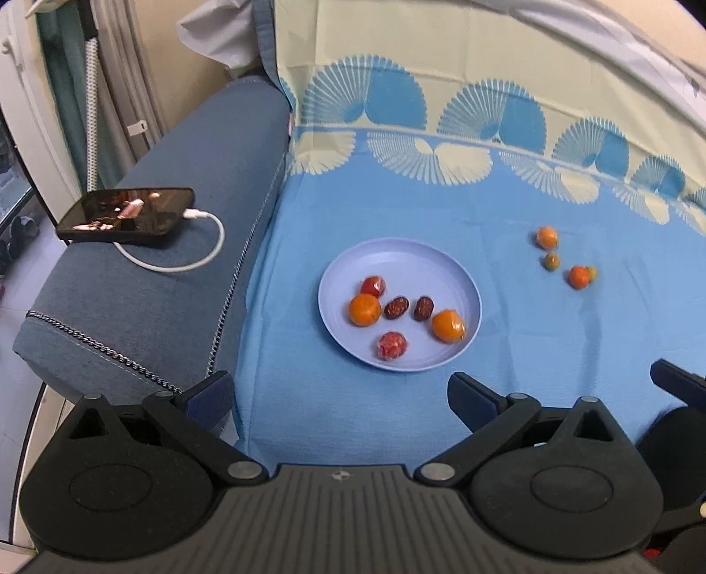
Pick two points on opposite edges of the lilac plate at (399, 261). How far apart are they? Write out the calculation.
Actual span ≈ 19.9 cm
Edges: (318, 305), (480, 305)
Span in the image = 480 - 318 = 162 px
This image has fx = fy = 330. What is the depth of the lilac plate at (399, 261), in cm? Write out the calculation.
Distance from the camera = focal length · actual span / span in the image = 330 · 19.9 / 162 = 40.5 cm
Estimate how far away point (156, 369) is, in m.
0.233
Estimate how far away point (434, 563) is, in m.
0.036
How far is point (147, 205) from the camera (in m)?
0.279
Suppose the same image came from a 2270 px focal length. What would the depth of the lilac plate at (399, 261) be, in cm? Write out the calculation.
Distance from the camera = focal length · actual span / span in the image = 2270 · 19.9 / 162 = 278.8 cm
